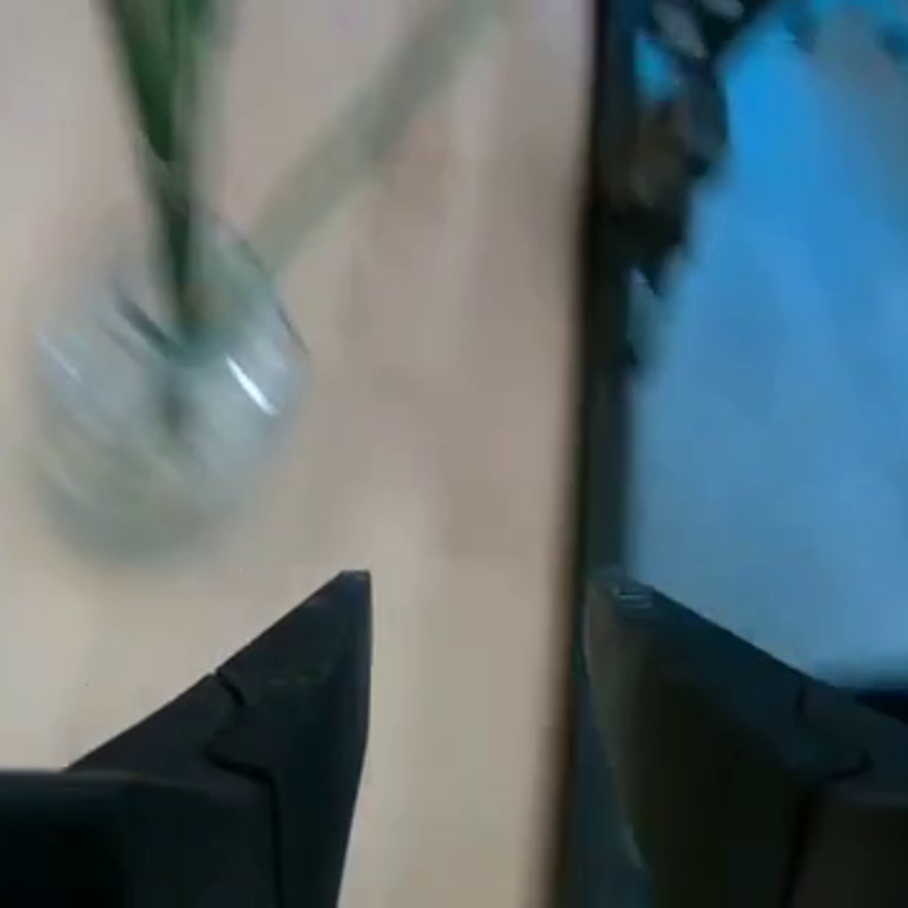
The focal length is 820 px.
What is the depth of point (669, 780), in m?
0.077
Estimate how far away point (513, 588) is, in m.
0.291
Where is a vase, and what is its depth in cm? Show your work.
Pixel: (165, 404)
Edges: (36, 388), (301, 388)
Apparent size = 301 − 36 = 265 px
True size ≈ 8.5 cm
Distance = focal length × true size ÷ apparent size = 820 × 8.5 ÷ 265 = 26.3 cm
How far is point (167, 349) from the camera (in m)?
0.270
